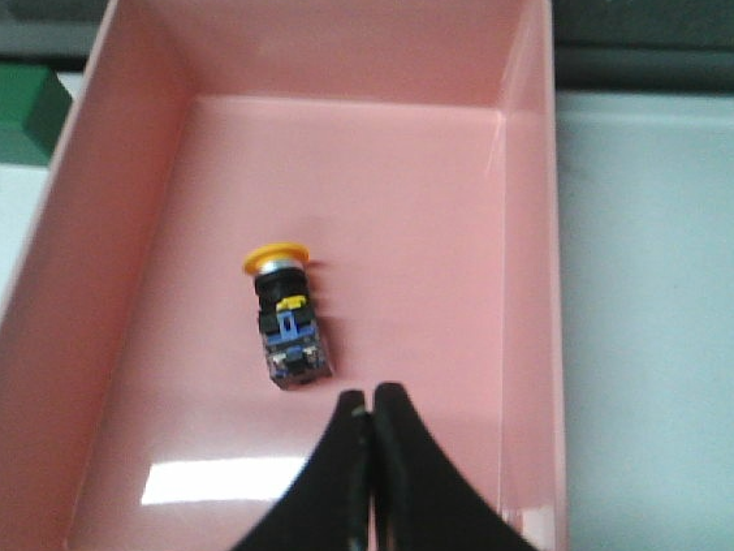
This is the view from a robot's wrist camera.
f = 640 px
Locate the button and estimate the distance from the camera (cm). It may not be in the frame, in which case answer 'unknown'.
(286, 319), 33.4 cm
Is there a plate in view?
no
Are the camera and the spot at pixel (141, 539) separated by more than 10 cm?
yes
